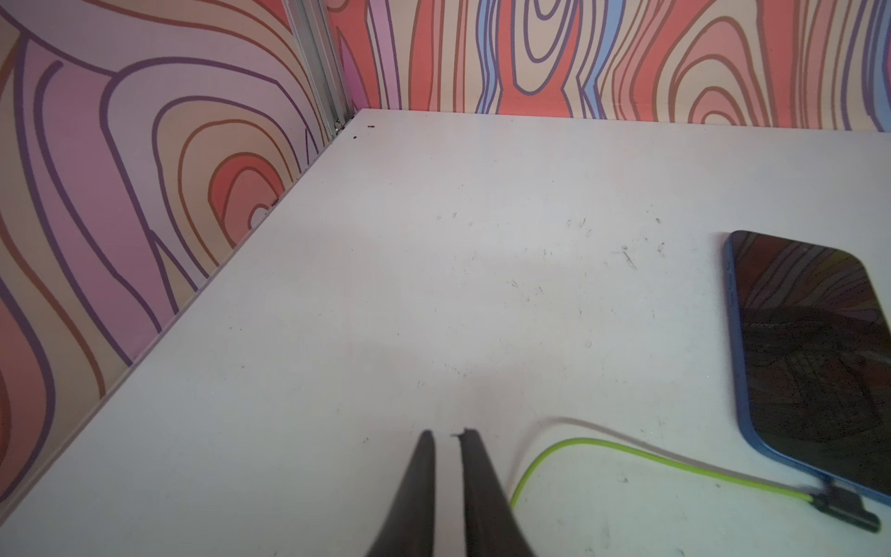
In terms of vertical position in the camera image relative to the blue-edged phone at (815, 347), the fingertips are further down.
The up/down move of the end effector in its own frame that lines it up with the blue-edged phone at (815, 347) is 2.2 centimetres down.
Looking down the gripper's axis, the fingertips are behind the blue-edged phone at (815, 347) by 7.2 centimetres.
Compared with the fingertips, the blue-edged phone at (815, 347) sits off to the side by 20.2 centimetres right.
